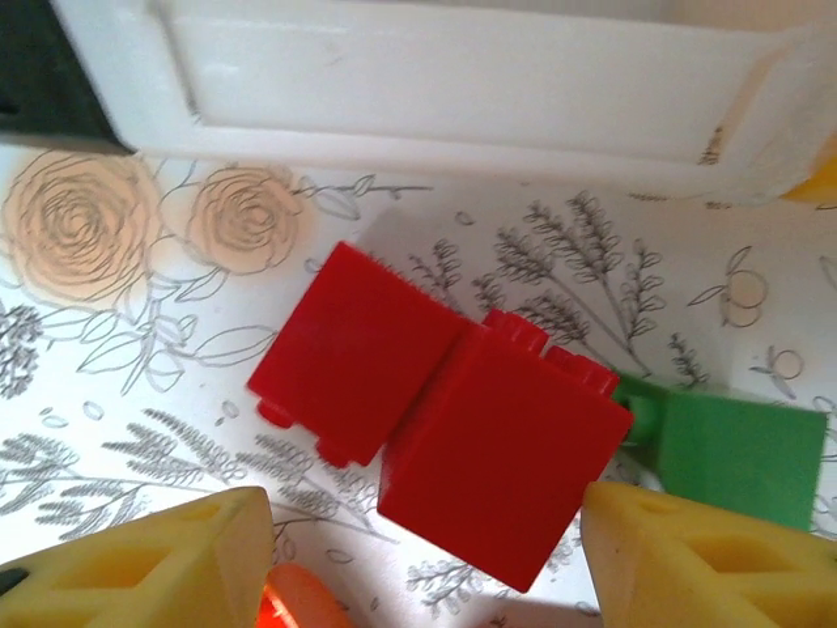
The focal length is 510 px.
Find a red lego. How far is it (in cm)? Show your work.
Location: (492, 458)
Edge pixels: (439, 546), (562, 349)
Span in the image = √((562 − 439)² + (546 − 349)²) = 232 px
Real span ≈ 4.2 cm
Depth = focal length × real span ÷ span in the image = 510 × 4.2 ÷ 232 = 9.2 cm
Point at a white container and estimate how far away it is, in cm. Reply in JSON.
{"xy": [606, 92], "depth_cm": 8.2}
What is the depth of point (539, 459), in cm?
9.0
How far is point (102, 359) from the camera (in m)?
0.125
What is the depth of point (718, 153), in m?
0.085
